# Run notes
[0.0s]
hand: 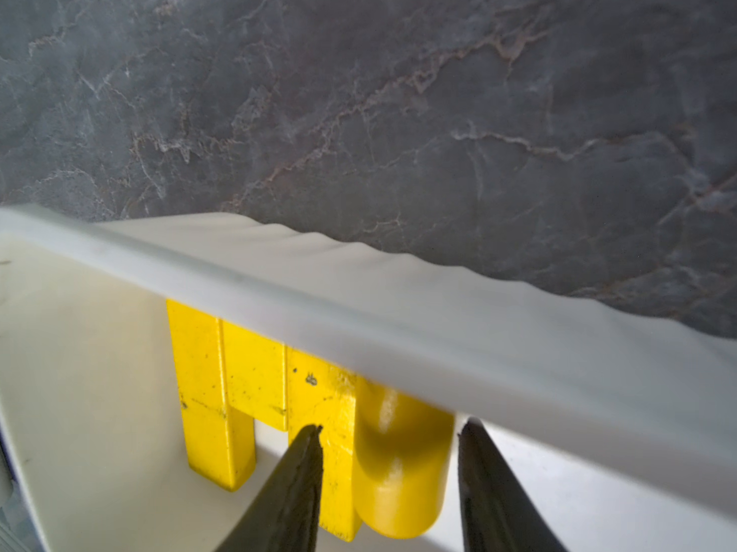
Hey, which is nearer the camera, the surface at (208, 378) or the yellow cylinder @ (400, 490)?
The closer one is the yellow cylinder @ (400, 490).

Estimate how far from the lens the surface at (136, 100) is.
Somewhere near 14.5 centimetres.

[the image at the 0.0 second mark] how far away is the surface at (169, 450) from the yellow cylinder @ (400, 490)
13.7 centimetres

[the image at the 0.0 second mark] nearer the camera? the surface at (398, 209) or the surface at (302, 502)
The surface at (302, 502), it seems.

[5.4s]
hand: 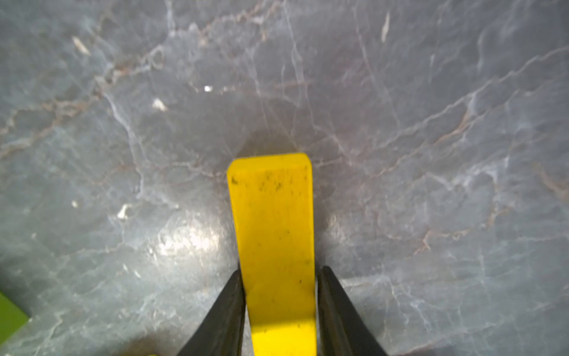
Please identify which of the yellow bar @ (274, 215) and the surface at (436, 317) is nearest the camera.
Looks like the yellow bar @ (274, 215).

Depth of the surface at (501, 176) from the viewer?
Depth: 8.8 centimetres.

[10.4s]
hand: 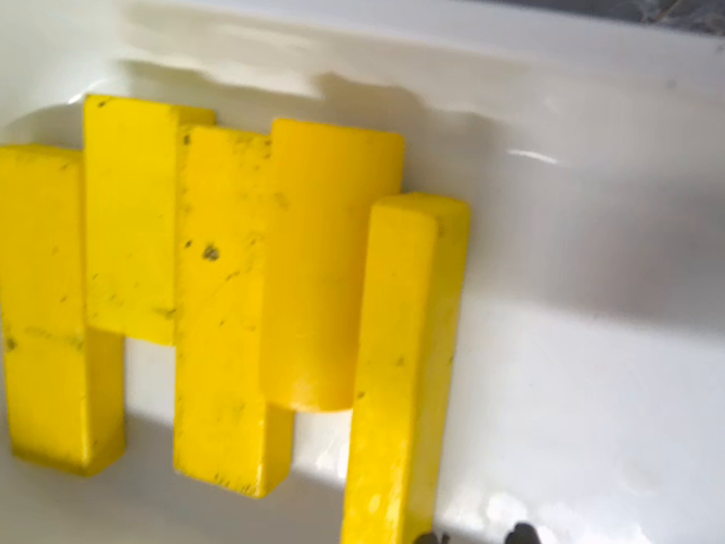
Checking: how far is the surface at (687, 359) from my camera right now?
It's roughly 11.7 centimetres from the lens.

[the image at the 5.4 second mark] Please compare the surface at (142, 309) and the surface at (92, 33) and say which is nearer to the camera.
The surface at (92, 33).

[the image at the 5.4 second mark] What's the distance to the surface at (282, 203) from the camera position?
7.2 centimetres or so.

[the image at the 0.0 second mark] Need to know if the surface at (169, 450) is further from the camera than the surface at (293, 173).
Yes.

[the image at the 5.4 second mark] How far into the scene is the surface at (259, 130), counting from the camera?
Roughly 7.9 centimetres from the viewpoint.

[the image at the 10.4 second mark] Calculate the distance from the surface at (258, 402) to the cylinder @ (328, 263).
4.9 centimetres or so.

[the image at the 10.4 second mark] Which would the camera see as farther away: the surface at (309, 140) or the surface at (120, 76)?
The surface at (120, 76) is the farther one.

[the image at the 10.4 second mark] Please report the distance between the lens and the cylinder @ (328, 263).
It's 12.3 centimetres away.

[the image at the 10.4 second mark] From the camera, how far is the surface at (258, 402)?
Somewhere near 15.4 centimetres.

